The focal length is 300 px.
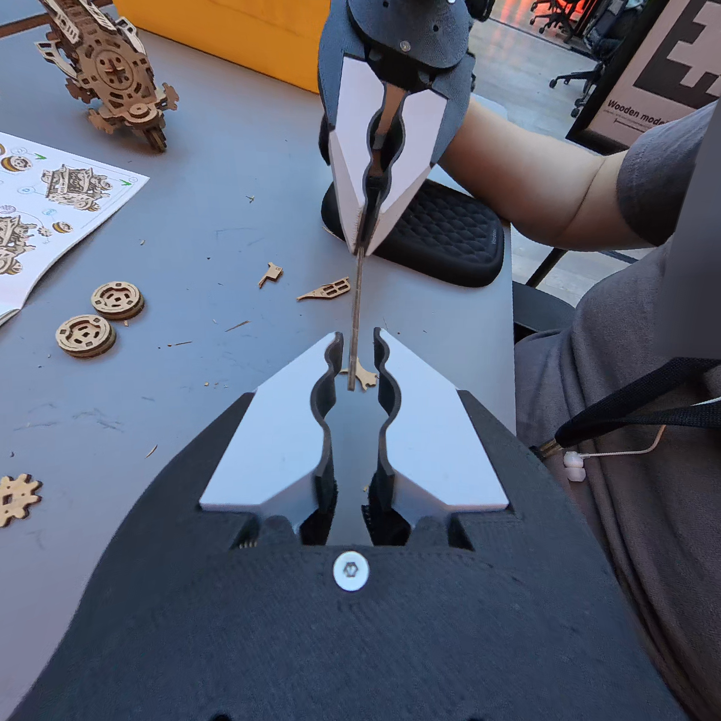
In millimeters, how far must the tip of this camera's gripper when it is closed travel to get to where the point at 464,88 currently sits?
165

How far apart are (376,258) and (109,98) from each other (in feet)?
0.828

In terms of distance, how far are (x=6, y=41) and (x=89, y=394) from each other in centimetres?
43.3

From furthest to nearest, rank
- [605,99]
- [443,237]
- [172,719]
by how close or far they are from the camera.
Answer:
1. [605,99]
2. [443,237]
3. [172,719]

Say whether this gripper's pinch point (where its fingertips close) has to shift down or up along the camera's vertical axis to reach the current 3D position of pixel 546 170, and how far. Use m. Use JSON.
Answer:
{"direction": "up", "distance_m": 0.181}

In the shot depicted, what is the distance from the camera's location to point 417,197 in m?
0.306

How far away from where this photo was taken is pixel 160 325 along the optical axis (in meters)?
0.200

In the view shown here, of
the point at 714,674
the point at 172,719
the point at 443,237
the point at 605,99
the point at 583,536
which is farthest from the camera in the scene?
the point at 605,99

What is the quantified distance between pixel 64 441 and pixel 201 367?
73mm

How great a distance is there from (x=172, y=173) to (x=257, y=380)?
222mm

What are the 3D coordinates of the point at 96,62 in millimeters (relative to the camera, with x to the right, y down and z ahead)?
(-200, -226, 229)

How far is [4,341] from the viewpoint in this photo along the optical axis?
0.175 metres

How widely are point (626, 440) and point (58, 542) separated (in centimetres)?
31.9

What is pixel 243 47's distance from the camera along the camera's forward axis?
379 mm

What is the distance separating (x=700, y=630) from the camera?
144mm

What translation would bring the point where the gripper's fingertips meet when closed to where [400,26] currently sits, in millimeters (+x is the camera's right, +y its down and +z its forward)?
(23, -171, 15)

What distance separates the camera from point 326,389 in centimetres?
10.3

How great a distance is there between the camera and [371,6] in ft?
0.539

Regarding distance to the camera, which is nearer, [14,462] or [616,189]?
[14,462]

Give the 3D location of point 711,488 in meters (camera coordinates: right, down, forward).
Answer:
(0.181, 0.066, 0.155)

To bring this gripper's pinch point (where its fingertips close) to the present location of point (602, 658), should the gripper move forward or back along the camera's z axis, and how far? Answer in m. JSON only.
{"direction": "back", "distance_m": 0.111}

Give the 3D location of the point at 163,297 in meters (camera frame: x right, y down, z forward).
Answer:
(-0.137, -0.044, 0.211)

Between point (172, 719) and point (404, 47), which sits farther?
point (404, 47)

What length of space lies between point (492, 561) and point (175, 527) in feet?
0.201

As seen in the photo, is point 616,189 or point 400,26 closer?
point 400,26

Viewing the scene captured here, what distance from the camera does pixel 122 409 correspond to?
6.72 inches

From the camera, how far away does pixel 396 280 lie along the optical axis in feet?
0.883
